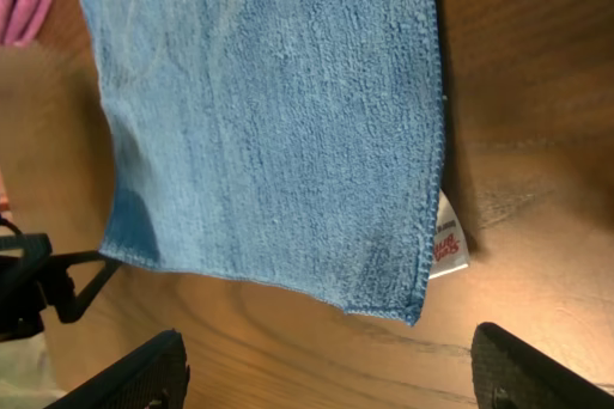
Depth-wise, along the approach, the white tag at <450, 249> lies in front of the fingers by 2 inches.
The horizontal and vertical correction to target the blue cloth at <272, 95> is 1 inch left and 2 inches up.
From the lens, the blue cloth at <272, 95> is about 8 inches away.
Relative to the end effector, the white tag at <450, 249> falls on the right.
